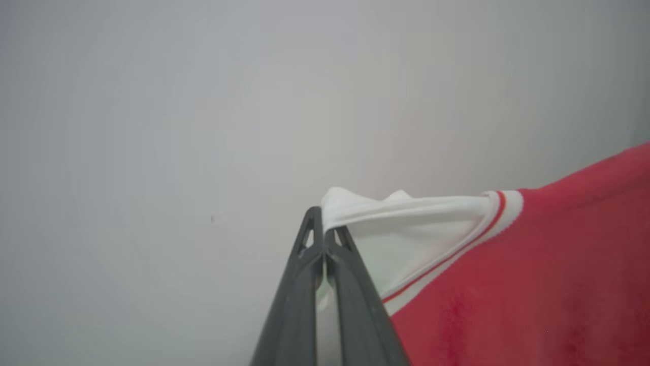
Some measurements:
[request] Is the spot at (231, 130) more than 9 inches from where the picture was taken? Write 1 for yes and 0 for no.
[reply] 1
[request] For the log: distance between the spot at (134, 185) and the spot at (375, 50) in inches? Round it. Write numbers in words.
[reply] Sixteen inches
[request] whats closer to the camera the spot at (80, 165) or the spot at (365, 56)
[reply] The spot at (80, 165)
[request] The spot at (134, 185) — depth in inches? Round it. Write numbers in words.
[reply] Thirteen inches
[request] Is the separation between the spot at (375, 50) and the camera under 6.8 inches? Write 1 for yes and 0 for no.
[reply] 0
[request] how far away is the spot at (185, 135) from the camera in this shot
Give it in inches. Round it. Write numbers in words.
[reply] Thirteen inches
